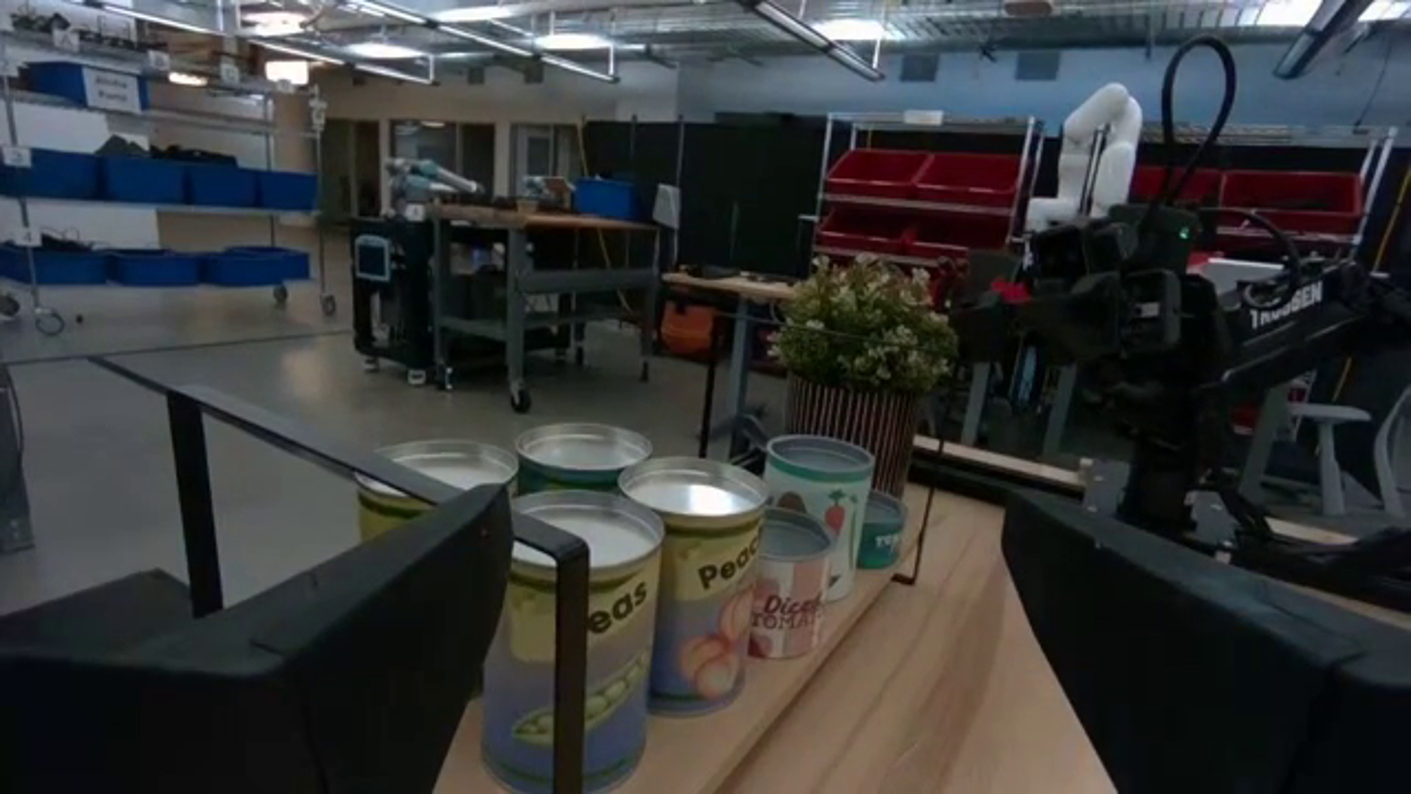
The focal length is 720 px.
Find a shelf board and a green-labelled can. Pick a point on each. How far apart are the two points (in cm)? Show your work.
Shelf board: at (697, 746), depth: about 30.5 cm
Green-labelled can: at (576, 455), depth: about 35.0 cm
Offset in the image plane: about 13.6 cm
Depth offset = 35.0 - 30.5 = 4.5 cm
Total distance = sqrt(offset in the image plane^2 + depth offset^2) = sqrt(13.6^2 + 4.5^2) = 14.3 cm
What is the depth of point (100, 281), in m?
3.880
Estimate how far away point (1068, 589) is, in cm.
9.3
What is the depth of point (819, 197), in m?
3.722
